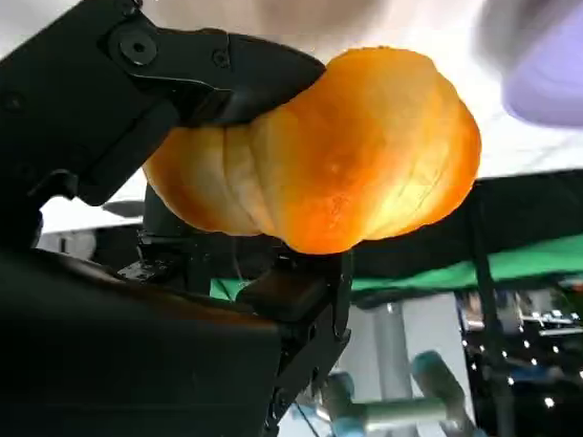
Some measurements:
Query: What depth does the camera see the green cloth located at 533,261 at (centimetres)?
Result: 78.5 cm, roughly.
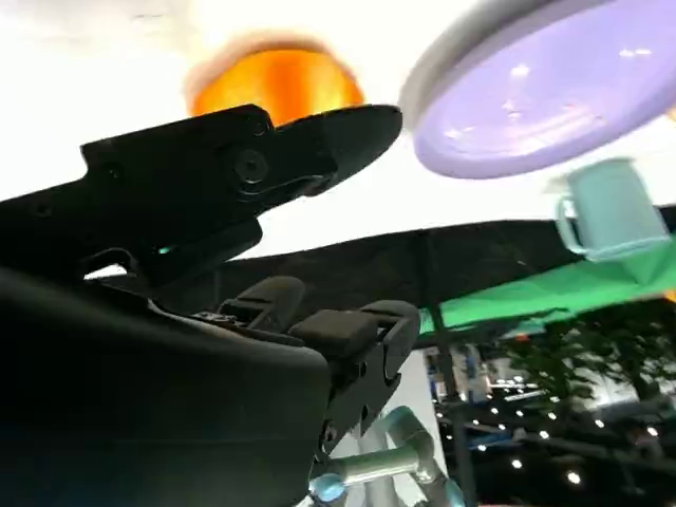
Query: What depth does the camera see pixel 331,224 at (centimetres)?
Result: 50.8 cm, roughly.
